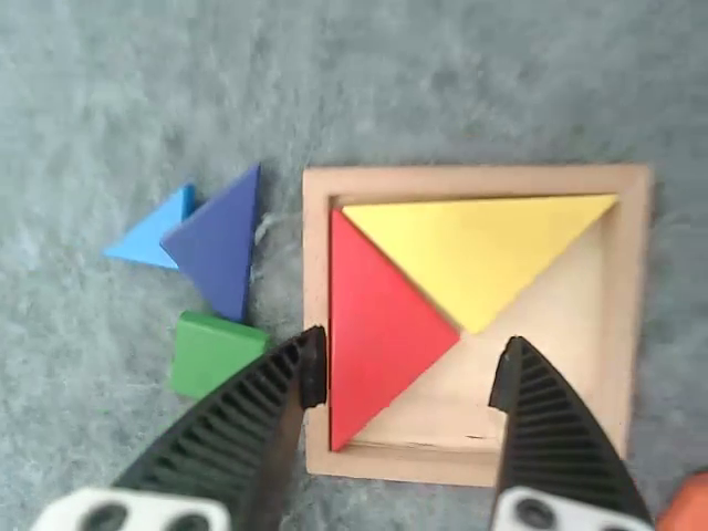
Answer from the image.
Give the depth of the point at (208, 237) relative to the camera. (in m) A rough figure will do. Number only.
Answer: 0.20
Tell me how far into the scene the square wooden tray at (478, 177) sits, measured from the camera. (in m) A rough figure will do. Number only.
Answer: 0.18
How far is the point at (25, 350) beyond the point at (602, 47) as seen from the camera? (in m) A rough figure will do. Number only.
Answer: 0.06
What's the depth of the point at (280, 240) in this frame? (in m) A rough figure will do. Number only.
Answer: 0.21
